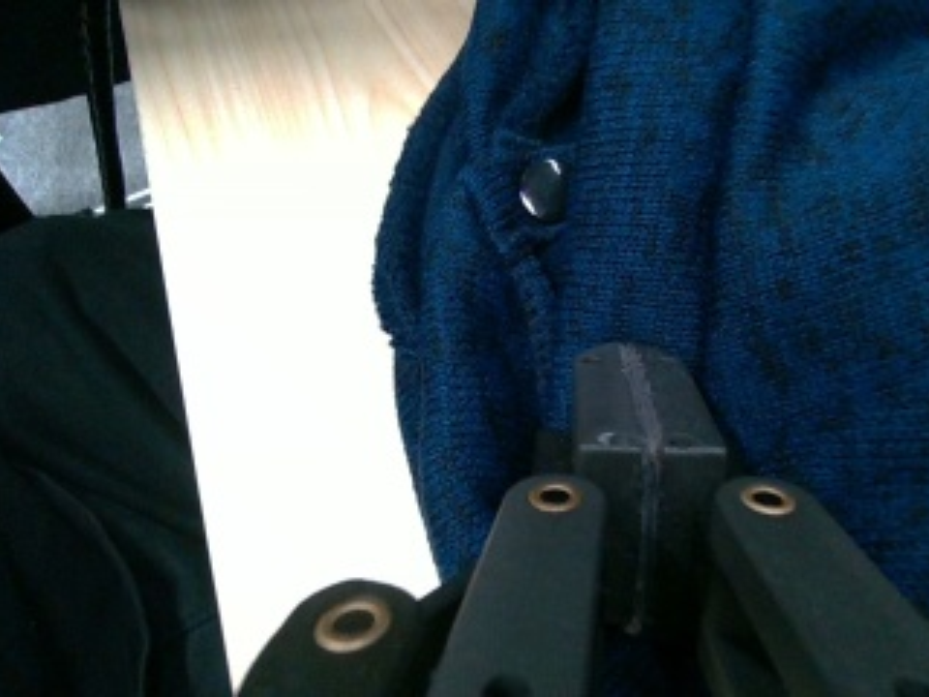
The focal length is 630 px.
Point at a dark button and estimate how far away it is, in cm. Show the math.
Location: (544, 178)
Edges: (542, 158), (542, 222)
Apparent size = 222 − 158 = 64 px
Actual size ≈ 1.2 cm
Distance = focal length × actual size ÷ apparent size = 630 × 1.2 ÷ 64 = 11.8 cm
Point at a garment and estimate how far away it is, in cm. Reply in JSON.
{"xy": [866, 222], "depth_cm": 10.8}
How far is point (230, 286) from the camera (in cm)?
15.8
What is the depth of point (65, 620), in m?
0.19
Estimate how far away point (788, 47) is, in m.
0.12
